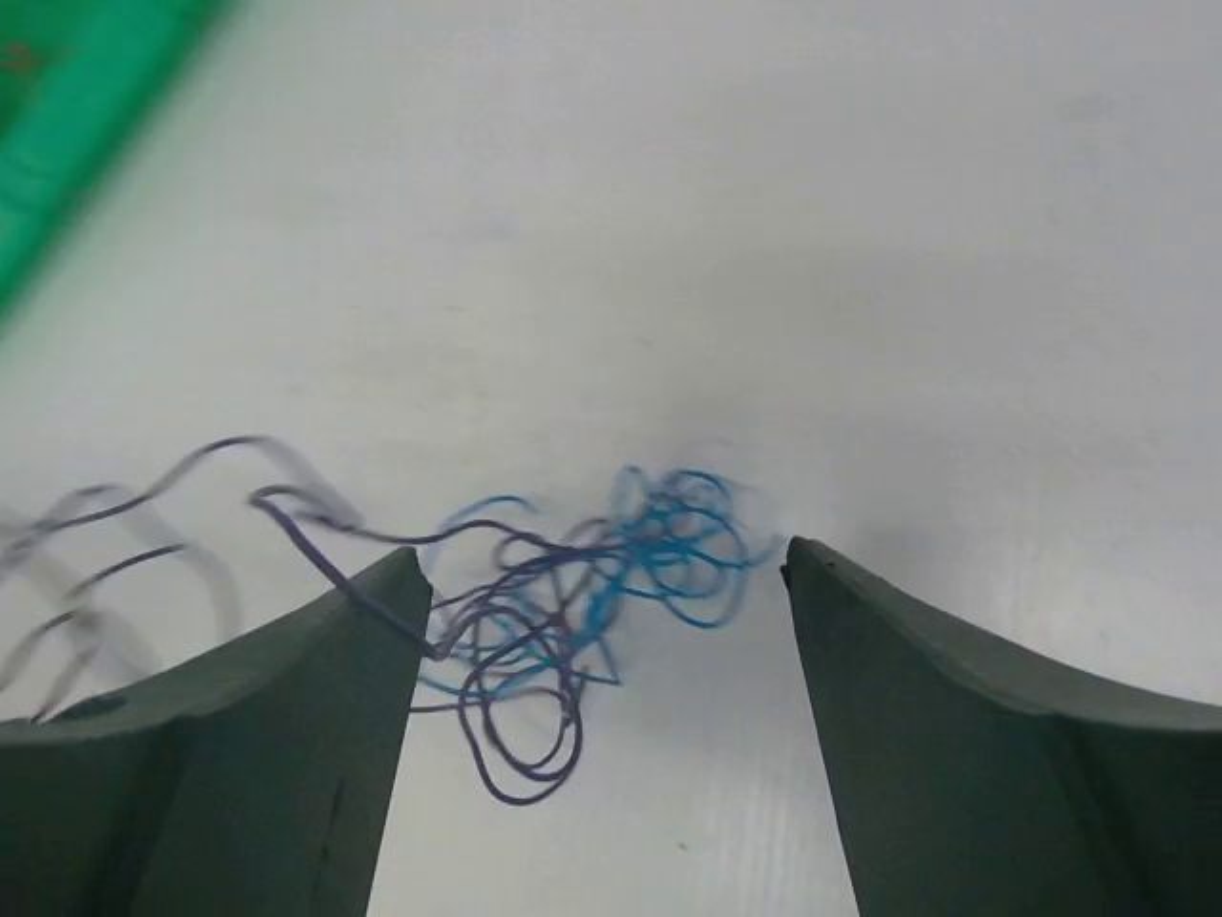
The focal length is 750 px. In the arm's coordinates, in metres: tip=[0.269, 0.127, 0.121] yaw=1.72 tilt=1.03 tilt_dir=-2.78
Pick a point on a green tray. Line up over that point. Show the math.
Green tray: at (86, 65)
Where the gripper would land: (721, 553)
Offset right in the picture ≈ -0.284 m
Offset up in the picture ≈ 0.224 m
Picture right, in the arm's axes = (cos(yaw), sin(yaw)) = (cos(1.72), sin(1.72)) = (-0.149, 0.989)
Picture up, in the arm's axes = (-sin(yaw), cos(yaw)) = (-0.989, -0.149)
Move = offset right × picture right + offset up × picture up = -0.284 × (-0.149, 0.989) + 0.224 × (-0.989, -0.149) = (-0.179, -0.314) m
New position = tip + move = (0.269, 0.127) + (-0.179, -0.314) = (0.090, -0.187) m
Distance to move = √((-0.179)² + (-0.314)²) = 0.361 m
Lined up before the move (within 0.02 m)? 0.361 ≥ 0.02, so no
